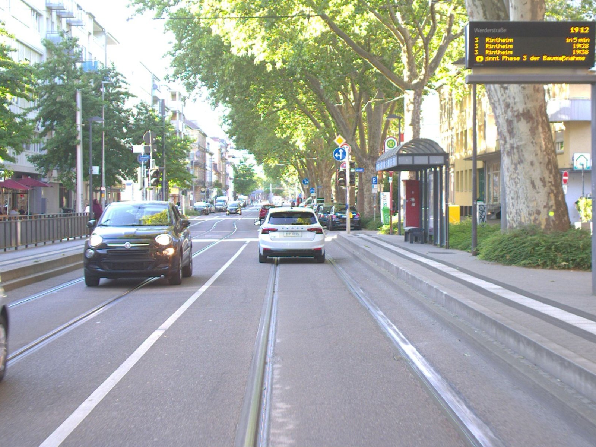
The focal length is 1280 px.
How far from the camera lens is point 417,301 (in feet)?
62.6

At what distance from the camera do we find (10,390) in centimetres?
1055

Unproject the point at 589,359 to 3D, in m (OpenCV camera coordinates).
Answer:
(2.23, 1.03, 9.78)

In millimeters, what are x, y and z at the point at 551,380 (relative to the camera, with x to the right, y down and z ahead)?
(1970, 1217, 9942)

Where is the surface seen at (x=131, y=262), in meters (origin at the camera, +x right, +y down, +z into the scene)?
(-3.11, 0.71, 23.78)

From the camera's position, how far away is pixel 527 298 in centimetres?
1600

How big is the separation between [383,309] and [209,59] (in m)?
53.0

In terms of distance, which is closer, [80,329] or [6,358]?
[6,358]

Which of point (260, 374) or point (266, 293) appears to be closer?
point (260, 374)

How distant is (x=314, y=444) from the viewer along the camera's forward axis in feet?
26.8

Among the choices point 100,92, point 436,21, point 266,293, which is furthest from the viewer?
point 100,92

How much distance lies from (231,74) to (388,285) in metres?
53.9

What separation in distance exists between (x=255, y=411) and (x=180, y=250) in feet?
47.5

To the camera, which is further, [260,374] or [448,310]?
[448,310]

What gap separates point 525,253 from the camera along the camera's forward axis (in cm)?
2466

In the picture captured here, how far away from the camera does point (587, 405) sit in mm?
8748

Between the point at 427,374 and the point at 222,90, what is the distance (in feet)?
207

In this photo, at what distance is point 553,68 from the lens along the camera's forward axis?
16.3m

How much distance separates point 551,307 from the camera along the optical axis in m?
14.7

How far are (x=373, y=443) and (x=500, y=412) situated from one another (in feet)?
4.73

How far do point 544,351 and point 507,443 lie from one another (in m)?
2.64

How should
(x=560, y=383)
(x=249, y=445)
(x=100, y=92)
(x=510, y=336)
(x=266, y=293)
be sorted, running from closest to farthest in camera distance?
(x=249, y=445) < (x=560, y=383) < (x=510, y=336) < (x=266, y=293) < (x=100, y=92)

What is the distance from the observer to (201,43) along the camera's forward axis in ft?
230
